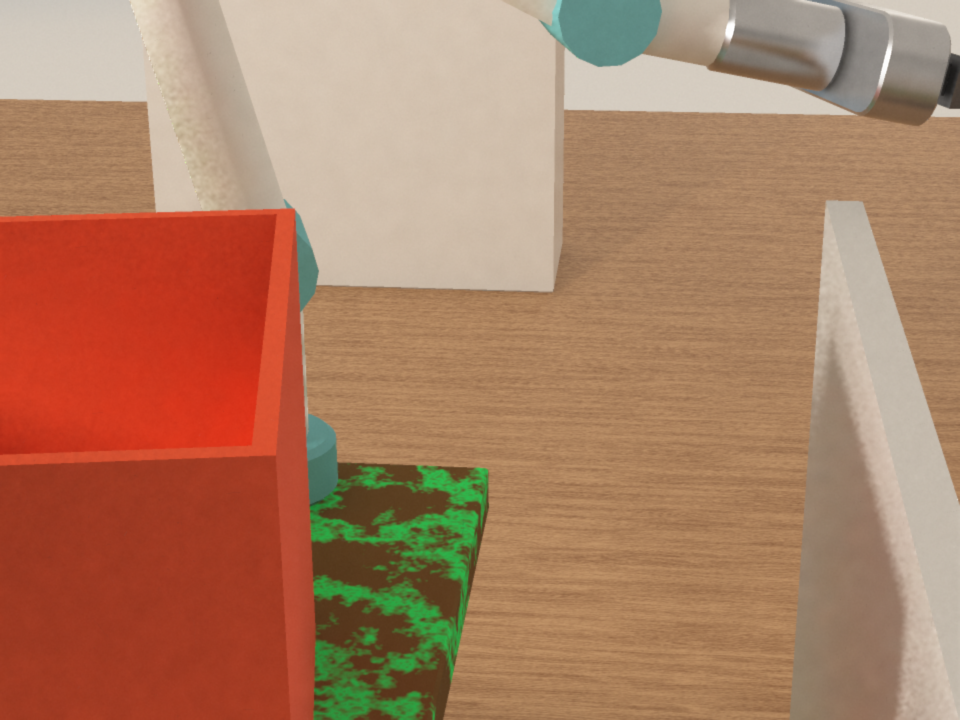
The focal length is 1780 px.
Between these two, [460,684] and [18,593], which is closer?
[18,593]

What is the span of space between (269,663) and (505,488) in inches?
88.62

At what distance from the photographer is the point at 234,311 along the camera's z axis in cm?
81.0

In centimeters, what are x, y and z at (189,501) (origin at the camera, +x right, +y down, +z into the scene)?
(-9.3, 4.5, 56.6)

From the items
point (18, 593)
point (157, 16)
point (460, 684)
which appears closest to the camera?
point (18, 593)

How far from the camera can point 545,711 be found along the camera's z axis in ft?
7.389

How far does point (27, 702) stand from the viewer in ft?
1.935

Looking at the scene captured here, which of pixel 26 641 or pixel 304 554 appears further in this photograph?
pixel 304 554

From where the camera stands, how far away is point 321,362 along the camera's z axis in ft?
10.925

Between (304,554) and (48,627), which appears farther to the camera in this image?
(304,554)

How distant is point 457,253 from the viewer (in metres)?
3.655

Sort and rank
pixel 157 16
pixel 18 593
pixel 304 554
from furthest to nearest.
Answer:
pixel 157 16, pixel 304 554, pixel 18 593

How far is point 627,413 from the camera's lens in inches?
122.21

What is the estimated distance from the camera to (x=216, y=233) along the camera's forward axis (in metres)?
0.796

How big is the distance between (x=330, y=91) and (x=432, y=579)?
2713 millimetres

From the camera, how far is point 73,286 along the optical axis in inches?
31.51

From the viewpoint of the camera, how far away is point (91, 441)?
2.722 ft

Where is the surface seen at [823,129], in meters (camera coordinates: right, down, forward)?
(0.936, -0.628, 4.846)

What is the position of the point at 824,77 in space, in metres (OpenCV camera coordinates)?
(0.192, -0.158, 0.993)

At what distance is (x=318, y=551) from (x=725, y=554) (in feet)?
5.700

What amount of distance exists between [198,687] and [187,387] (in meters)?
0.253

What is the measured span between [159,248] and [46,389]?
8.7 centimetres

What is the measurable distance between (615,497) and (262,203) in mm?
1909
